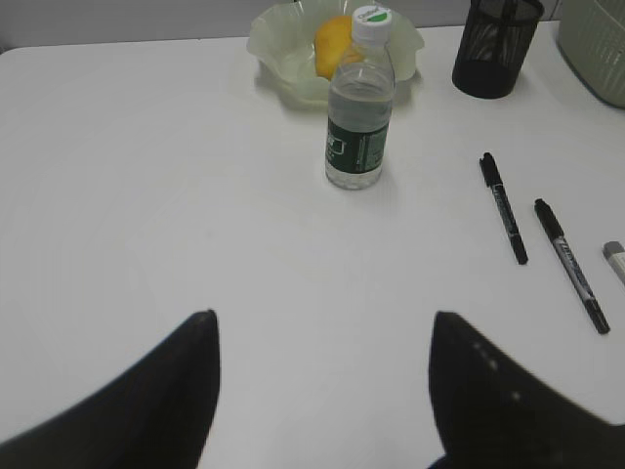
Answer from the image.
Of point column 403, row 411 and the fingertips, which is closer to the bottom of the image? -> Point column 403, row 411 is nearer the bottom of the image than the fingertips.
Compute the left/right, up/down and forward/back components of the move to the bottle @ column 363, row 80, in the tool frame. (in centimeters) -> In the end effector's frame, the offset from the fingertips to the bottle @ column 363, row 80 is 3.8 cm right, 3.8 cm up and 31.9 cm forward.
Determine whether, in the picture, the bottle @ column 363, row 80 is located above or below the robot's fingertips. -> The bottle @ column 363, row 80 appears above the robot's fingertips in the picture.
